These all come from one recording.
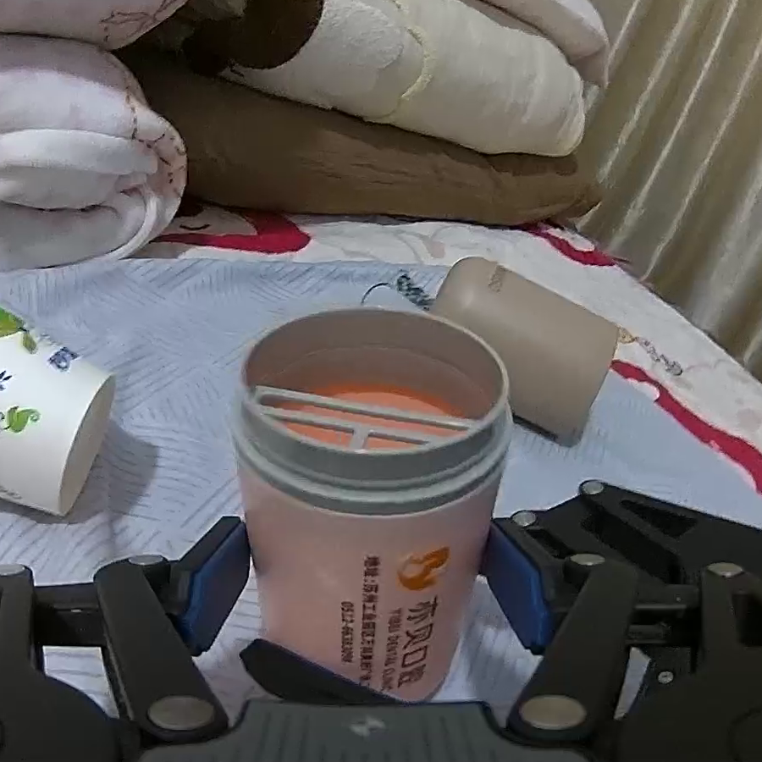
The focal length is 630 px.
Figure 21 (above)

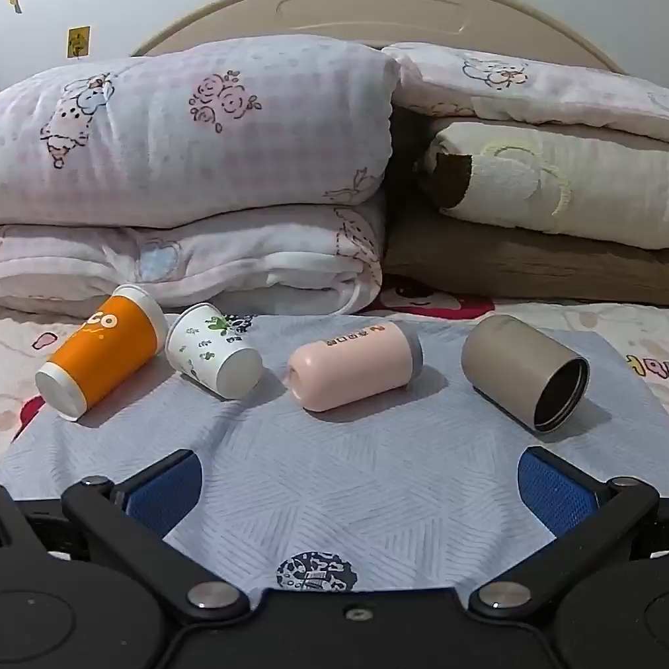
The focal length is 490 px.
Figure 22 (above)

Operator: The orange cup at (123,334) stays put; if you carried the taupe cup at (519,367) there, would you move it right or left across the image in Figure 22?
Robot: left
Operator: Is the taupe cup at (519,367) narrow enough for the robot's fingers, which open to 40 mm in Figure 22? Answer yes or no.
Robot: no
